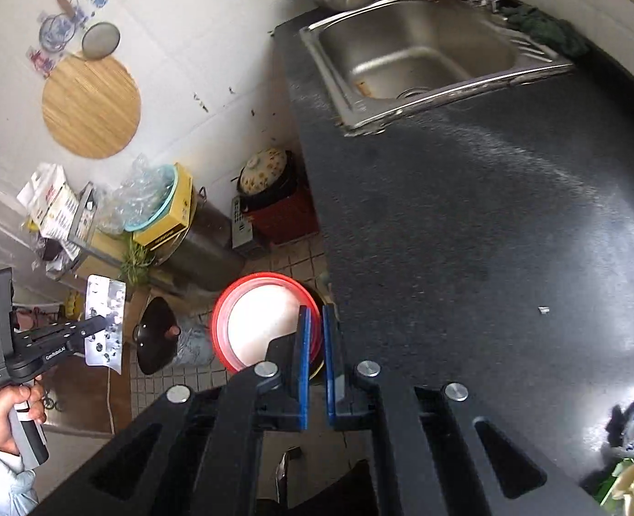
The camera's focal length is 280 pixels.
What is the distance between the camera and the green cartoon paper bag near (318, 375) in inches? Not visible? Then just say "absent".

absent

camera to the surface at (126, 67) distance pls
(in inches)

23.9

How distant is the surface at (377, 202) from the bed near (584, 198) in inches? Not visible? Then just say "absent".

absent

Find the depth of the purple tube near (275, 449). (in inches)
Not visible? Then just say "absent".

absent

Any black counter in view?

Yes

